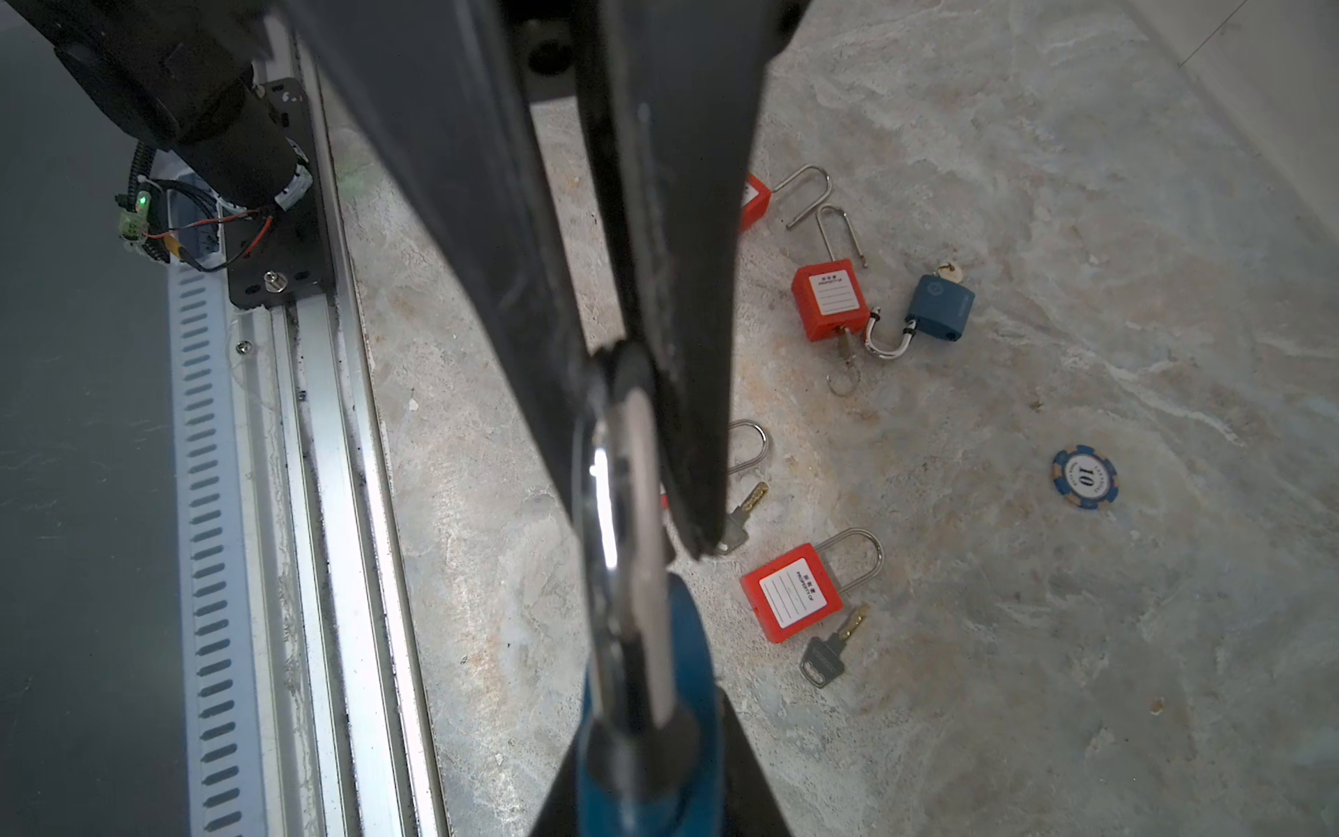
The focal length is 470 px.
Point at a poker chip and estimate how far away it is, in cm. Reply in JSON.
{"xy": [1081, 469], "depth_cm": 30.8}
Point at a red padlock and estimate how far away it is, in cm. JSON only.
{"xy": [792, 594], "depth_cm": 27.1}
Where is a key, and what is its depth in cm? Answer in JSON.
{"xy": [820, 664], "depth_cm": 27.9}
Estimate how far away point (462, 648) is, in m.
0.285
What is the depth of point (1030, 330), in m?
0.338
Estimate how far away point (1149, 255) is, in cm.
35.4
